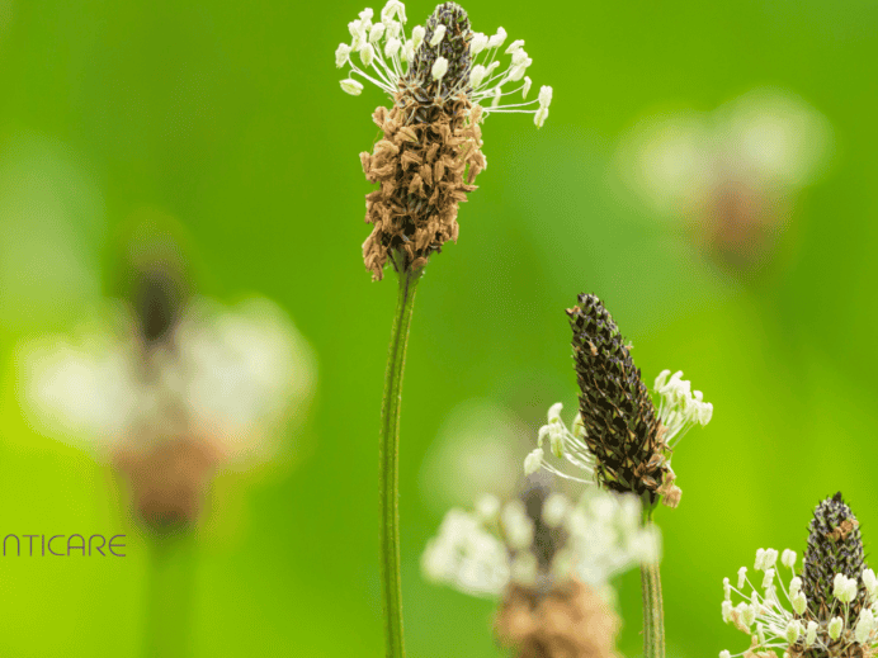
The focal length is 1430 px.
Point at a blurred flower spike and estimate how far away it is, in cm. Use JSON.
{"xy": [171, 389], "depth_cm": 11.1}
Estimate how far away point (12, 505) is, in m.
0.148
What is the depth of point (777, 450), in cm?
15.3
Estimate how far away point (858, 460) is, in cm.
15.7
